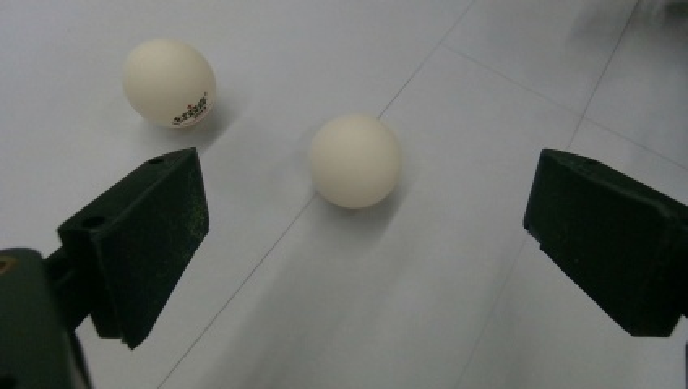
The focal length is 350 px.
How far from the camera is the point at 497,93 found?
0.663 feet

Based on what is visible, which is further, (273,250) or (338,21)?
(338,21)

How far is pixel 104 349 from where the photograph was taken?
131 mm

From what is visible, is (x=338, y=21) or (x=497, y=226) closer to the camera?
(x=497, y=226)

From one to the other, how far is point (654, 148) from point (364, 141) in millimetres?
172

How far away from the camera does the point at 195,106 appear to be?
0.519 ft

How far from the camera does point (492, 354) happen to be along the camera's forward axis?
0.139m

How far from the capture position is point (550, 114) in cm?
19.7

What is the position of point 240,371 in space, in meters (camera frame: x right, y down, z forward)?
(-0.038, 0.066, 0.130)

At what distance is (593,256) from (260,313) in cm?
11.4

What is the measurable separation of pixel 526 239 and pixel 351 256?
3.24 inches

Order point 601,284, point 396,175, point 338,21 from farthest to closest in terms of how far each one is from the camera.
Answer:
point 338,21 > point 396,175 > point 601,284

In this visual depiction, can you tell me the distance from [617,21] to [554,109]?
10.3cm

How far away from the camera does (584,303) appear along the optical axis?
0.150m

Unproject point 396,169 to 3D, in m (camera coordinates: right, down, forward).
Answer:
(0.022, -0.010, 0.144)

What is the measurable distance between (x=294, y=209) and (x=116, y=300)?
0.337 feet

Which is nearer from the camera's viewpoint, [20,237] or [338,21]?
[20,237]

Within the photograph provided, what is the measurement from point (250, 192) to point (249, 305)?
0.051 m

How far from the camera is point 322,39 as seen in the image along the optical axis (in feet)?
0.696

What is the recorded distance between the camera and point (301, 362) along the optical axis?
0.133m

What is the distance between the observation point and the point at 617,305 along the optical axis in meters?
0.067

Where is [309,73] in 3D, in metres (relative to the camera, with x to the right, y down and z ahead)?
(-0.019, -0.068, 0.199)

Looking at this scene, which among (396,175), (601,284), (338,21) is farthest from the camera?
(338,21)
